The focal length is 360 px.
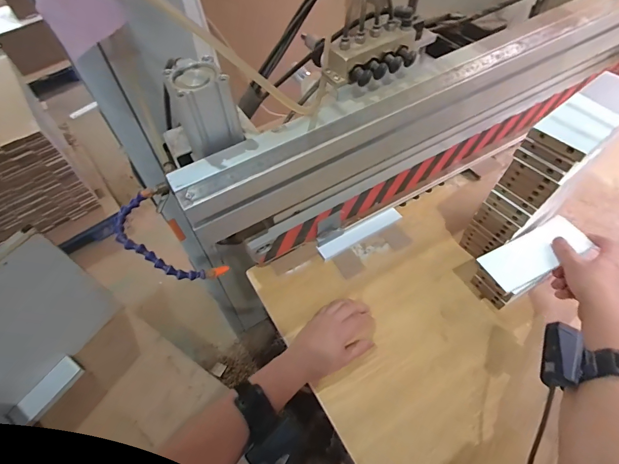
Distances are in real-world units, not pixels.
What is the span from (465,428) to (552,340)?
0.162 metres

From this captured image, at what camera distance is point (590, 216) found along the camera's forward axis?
2.146 feet

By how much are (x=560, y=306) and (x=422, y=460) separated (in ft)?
1.051

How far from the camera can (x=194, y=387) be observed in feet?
2.846

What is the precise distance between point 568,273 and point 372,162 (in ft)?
1.026

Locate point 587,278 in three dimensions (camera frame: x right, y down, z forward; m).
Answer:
(0.362, 0.061, 0.481)

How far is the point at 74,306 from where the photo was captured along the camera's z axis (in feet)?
2.717

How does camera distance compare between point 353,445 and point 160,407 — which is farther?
point 160,407

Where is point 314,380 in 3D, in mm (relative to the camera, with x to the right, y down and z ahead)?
(7, 210, 502)

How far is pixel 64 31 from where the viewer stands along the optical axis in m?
0.453

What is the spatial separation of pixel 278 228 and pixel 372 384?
268 millimetres

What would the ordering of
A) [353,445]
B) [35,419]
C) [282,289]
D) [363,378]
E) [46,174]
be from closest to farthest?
[353,445] < [363,378] < [282,289] < [35,419] < [46,174]

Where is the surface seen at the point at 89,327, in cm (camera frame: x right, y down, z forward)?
(-56.9, 24.6, 89.1)

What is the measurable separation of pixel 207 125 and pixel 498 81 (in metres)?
0.457

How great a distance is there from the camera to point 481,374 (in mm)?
510

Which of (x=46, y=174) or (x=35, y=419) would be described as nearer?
(x=35, y=419)

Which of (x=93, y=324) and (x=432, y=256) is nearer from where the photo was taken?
(x=432, y=256)

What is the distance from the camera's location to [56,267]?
743mm

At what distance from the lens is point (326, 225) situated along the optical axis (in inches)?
23.81

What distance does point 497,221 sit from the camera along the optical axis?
1.752 feet

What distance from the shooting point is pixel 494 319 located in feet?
1.792

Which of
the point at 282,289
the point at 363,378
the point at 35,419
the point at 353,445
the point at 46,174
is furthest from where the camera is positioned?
the point at 46,174

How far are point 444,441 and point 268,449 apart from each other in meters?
0.226
